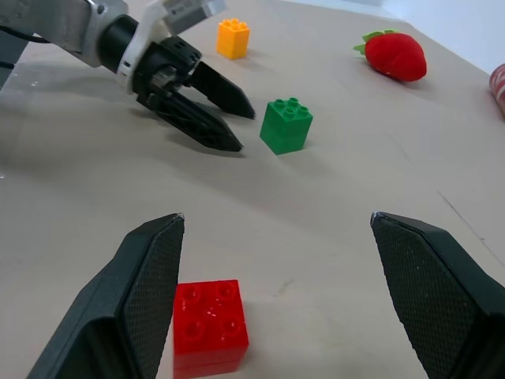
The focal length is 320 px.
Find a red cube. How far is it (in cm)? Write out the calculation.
Location: (211, 341)
Opposite edges: (173, 331), (245, 326)
Size in pixels = √((245 - 173)² + (331 - 326)²) = 72 px
Real size ≈ 2.9 cm
Depth = focal length × real size / size in pixels = 320 × 2.9 / 72 = 12.9 cm
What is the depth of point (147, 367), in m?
0.069
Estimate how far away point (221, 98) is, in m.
0.314
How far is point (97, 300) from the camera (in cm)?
6.0
